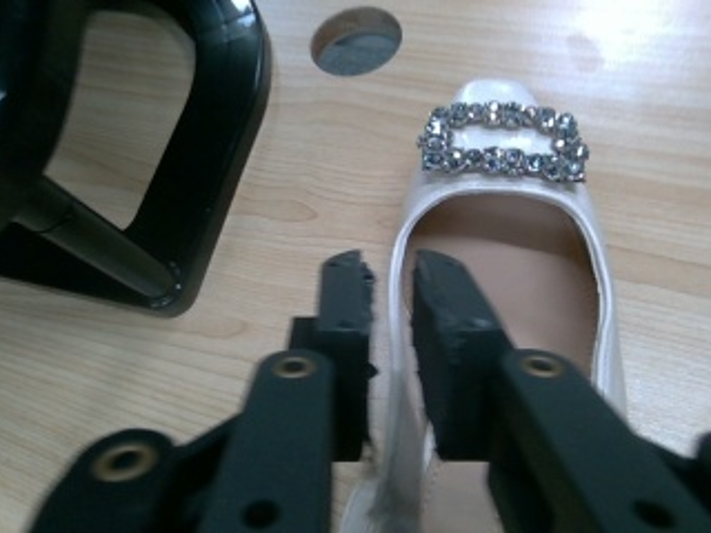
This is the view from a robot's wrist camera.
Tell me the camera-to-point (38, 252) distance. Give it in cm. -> Roughly 22.6 cm
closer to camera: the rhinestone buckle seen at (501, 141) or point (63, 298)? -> The rhinestone buckle seen at (501, 141)
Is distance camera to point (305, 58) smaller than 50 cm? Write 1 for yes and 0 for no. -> 1
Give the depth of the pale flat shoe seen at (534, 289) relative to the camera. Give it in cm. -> Roughly 19.0 cm
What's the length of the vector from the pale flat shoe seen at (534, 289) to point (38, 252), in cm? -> Roughly 22.4 cm
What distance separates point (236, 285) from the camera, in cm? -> Roughly 21.3 cm
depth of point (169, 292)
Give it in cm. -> Roughly 20.4 cm
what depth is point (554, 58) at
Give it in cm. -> Roughly 23.0 cm
